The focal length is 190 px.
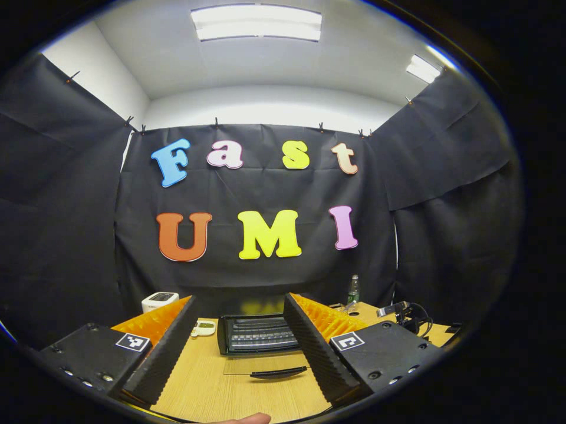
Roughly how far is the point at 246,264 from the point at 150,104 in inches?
88.89

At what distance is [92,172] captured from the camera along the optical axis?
0.531m

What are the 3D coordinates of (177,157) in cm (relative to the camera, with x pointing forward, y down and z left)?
(95.0, -38.0, 60.9)

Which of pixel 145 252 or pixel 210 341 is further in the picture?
pixel 145 252

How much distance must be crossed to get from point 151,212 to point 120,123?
2.325 ft

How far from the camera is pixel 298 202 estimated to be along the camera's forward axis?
106.7cm

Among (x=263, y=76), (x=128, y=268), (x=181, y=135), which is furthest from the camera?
(x=263, y=76)

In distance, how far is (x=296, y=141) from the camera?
120.5 centimetres

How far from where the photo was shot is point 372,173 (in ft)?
3.970

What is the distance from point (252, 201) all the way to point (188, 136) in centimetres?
65.0

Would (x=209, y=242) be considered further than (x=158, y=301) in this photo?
Yes

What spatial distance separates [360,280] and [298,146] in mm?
1022

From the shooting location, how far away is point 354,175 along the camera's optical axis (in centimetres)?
120.8

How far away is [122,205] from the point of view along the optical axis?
74.5cm

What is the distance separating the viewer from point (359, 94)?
1933 millimetres

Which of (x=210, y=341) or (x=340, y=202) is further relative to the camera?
(x=340, y=202)

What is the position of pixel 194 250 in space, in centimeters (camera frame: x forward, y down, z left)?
(82.5, 21.6, 42.6)

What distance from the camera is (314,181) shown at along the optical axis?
112.7 centimetres

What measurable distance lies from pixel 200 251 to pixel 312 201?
0.689m

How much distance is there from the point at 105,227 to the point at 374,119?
8.521 feet

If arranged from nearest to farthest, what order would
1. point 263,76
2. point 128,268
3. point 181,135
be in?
point 128,268 → point 181,135 → point 263,76

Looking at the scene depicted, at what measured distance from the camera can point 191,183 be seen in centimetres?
93.0

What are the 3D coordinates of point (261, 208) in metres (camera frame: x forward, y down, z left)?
(0.989, -0.019, 0.113)
